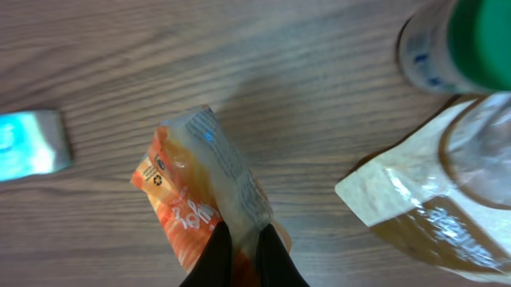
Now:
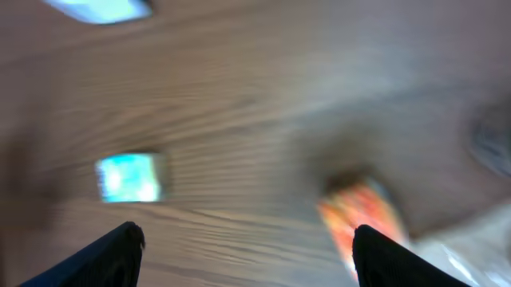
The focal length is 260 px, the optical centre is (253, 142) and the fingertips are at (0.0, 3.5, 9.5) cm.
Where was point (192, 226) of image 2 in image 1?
[110, 197]
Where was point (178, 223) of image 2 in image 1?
[94, 196]
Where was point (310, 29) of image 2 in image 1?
out of view
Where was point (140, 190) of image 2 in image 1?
[33, 158]
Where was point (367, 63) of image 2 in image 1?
out of view
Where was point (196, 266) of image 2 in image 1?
[122, 242]
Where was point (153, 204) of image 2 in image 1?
[57, 178]
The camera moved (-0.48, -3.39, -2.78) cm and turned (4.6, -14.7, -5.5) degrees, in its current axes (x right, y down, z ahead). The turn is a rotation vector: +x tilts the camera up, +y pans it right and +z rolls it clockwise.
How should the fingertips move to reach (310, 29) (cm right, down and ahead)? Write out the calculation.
Same point in image 1: out of view, so can't triangulate
Depth by eye ≈ 23.4 cm
Right of the camera = (x - centre x) × depth / focal length = (310 - 253) × 23.4 / 260 = 5.1 cm
Down from the camera = (y - centre y) × depth / focal length = (29 - 142) × 23.4 / 260 = -10.2 cm
From the fingertips = (right, down, depth) - fingertips = (5.1, -10.2, 23.4) - (0.0, 3.5, 9.5) = (5.1, -13.7, 13.9) cm
Would closing now pinch that exact spot? no
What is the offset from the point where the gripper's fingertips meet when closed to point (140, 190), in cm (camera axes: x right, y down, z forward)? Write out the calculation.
Same point in image 1: (33, 158)
Lens distortion: small
Without the rotation = (33, 158) rotated by (-4.6, 14.7, 5.5) degrees = (127, 160)
Parallax in y = 160 - 190 = -30 px
Pixels from centre = 160 - 142 = 18 px
Depth = (focal length × move down - pixels from centre × move ahead) / parallax = (260 × (-3.39) - 18 × (-2.78)) / (-30) = (-881.4 - (-50.04)) / (-30) = -831.36 / (-30) = 27.7 cm
Right of the camera = (x - centre x) × depth / focal length = (140 - 253) × 27.7 / 260 = -12.0 cm
Down from the camera = (y - centre y) × depth / focal length = (190 - 142) × 27.7 / 260 = 5.1 cm
From the fingertips = (right, down, depth) - fingertips = (-12.0, 5.1, 27.7) - (0.0, 3.5, 9.5) = (-12.0, 1.6, 18.2) cm
Would closing now pinch that exact spot? no
